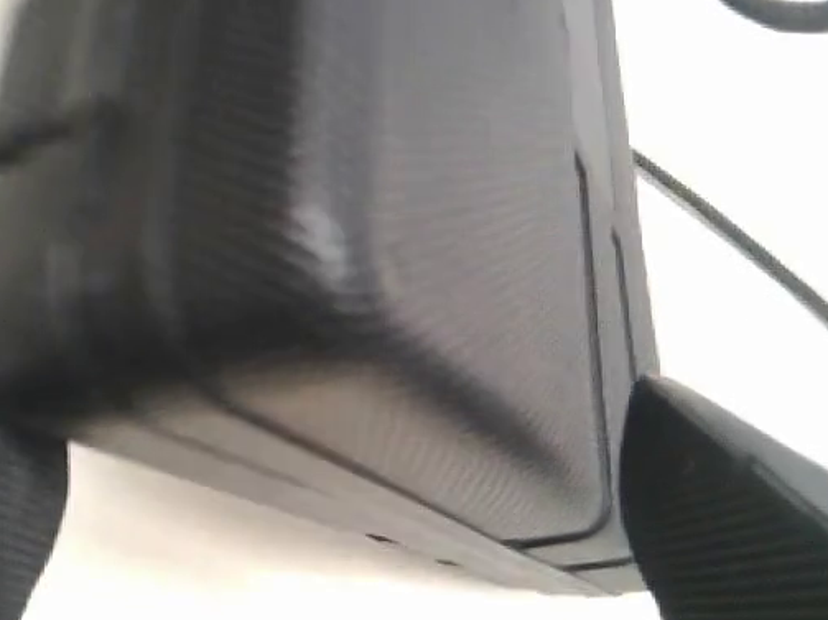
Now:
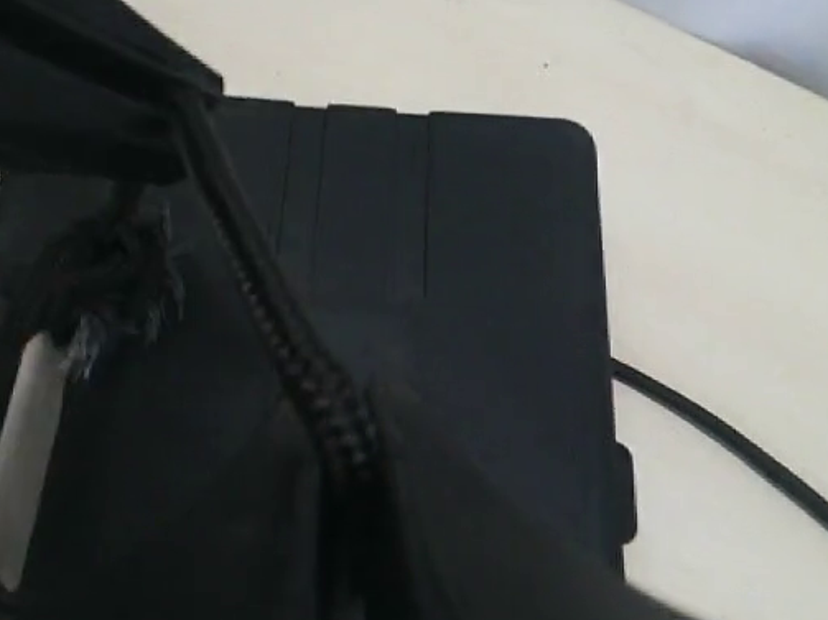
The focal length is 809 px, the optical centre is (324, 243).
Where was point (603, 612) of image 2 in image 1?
on the gripper
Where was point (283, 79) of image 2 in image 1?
out of view
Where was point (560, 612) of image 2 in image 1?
on the gripper
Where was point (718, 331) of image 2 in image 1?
[634, 103]
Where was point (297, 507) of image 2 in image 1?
on the gripper
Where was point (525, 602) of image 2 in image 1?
on the gripper
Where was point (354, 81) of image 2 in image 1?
out of view
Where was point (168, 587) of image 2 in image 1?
on the gripper
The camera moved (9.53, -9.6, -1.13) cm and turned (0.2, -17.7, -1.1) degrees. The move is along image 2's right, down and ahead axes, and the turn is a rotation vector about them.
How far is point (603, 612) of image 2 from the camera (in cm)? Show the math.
In image 1: it moves with the camera, so can't triangulate
Estimated depth ≈ 5.9 cm
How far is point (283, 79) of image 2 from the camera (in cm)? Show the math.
In image 1: out of view, so can't triangulate
Estimated depth ≈ 38.5 cm
